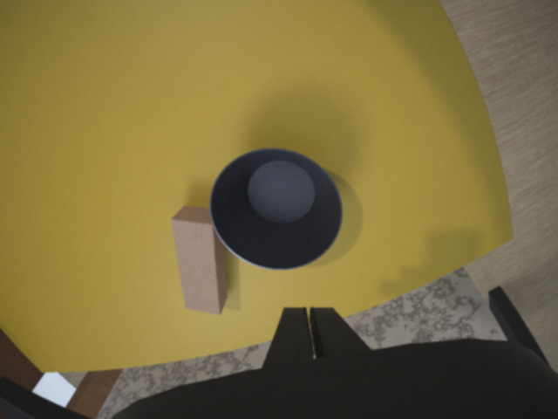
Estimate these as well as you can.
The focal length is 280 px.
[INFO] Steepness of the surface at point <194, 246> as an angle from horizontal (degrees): 0
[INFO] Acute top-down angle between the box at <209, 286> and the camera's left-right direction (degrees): 87
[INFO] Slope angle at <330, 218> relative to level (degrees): 68
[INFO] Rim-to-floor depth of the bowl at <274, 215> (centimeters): 5.0
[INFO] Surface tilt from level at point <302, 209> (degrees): 1
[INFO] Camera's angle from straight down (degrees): 26
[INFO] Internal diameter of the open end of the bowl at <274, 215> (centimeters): 10.9
